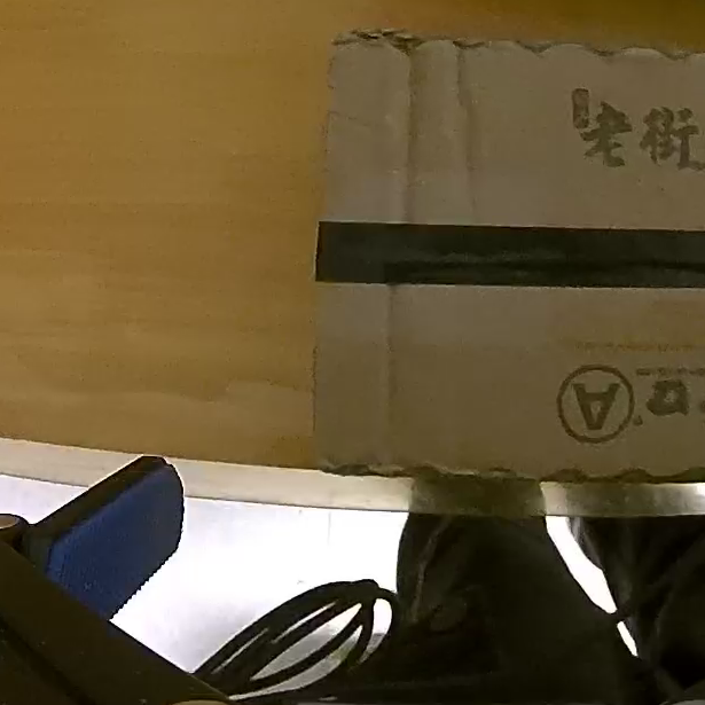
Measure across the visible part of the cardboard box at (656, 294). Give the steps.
Physical size ≈ 12.6 cm
Edge pixels: (647, 478), (668, 54)
Size in the image = √((668 - 647)² + (478 - 54)²) = 425 px
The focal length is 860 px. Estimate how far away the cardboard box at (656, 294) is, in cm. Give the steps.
Distance from the camera = focal length · physical size / size in the image = 860 · 12.6 / 425 = 25.5 cm
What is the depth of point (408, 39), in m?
0.242
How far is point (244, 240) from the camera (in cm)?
33.1
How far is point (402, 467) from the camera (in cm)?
24.4
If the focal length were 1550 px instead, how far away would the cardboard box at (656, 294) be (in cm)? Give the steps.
Distance from the camera = focal length · physical size / size in the image = 1550 · 12.6 / 425 = 46.0 cm
